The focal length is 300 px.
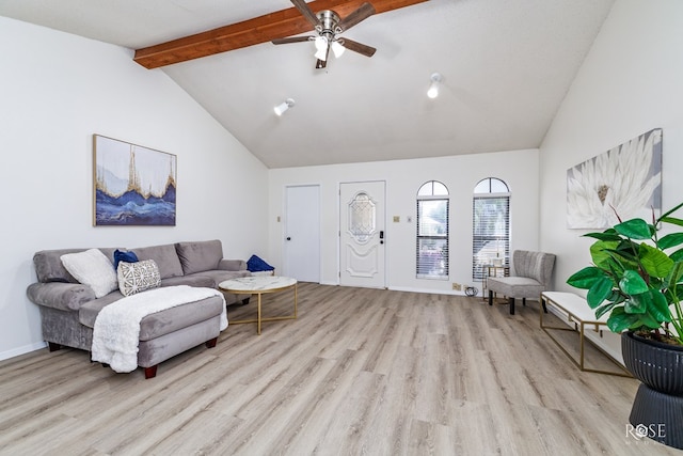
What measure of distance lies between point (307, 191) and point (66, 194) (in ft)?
12.1

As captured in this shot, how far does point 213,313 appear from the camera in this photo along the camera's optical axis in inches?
109

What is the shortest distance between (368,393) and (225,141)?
14.9 ft

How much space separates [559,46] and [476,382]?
3295 millimetres

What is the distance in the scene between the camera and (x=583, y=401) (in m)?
1.97

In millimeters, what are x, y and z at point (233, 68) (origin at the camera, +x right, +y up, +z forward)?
(-1390, 2040, 3871)

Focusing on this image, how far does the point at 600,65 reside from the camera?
280cm

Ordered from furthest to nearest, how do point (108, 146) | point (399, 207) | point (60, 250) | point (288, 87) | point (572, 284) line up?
point (399, 207) → point (288, 87) → point (108, 146) → point (60, 250) → point (572, 284)

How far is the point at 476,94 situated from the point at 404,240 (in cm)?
251

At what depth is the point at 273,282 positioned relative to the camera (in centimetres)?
352

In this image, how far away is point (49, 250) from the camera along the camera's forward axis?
9.37ft

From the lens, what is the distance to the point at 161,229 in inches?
161

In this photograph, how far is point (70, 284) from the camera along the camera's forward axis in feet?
8.68

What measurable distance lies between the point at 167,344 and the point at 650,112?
3944 mm

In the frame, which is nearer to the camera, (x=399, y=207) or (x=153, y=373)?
(x=153, y=373)

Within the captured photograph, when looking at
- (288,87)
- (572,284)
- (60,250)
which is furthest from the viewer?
(288,87)

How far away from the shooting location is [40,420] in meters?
1.78

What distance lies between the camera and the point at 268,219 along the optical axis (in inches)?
248

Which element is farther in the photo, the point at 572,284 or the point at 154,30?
the point at 154,30

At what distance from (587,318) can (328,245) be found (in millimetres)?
4145

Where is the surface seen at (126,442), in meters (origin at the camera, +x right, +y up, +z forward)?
(-1.14, -1.14, 1.60)

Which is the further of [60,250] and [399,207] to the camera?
[399,207]

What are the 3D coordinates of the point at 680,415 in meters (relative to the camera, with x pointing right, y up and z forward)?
(1.72, -0.95, 1.53)
